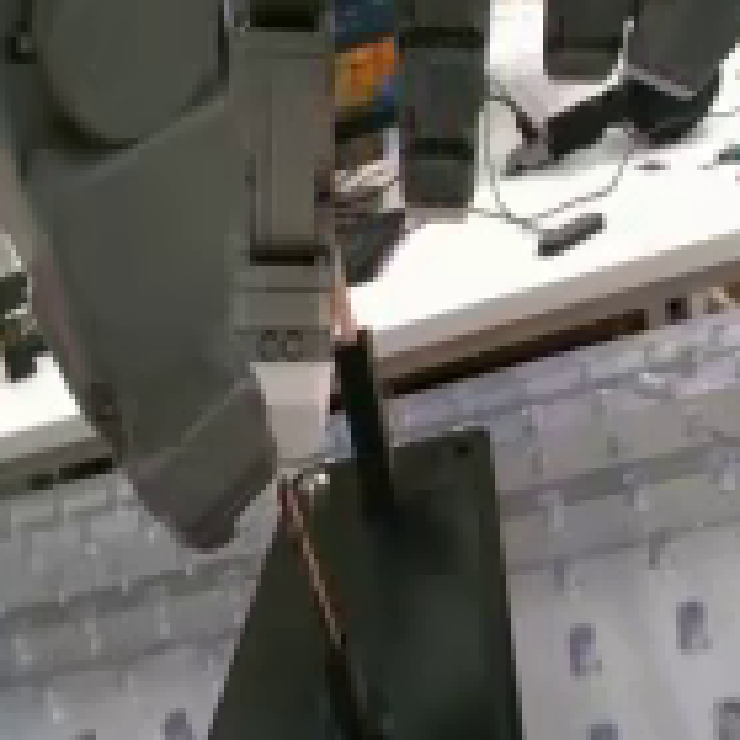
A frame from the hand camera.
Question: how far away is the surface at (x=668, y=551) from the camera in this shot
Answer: About 18.6 cm.

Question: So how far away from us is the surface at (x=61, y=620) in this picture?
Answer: About 24.4 cm.

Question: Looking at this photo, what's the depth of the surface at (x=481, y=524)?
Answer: About 20.0 cm.

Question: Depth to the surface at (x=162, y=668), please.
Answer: About 20.9 cm.

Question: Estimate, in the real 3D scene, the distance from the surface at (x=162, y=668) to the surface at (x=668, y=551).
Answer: About 13.9 cm.

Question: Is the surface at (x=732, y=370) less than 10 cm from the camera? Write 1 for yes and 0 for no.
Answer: 0

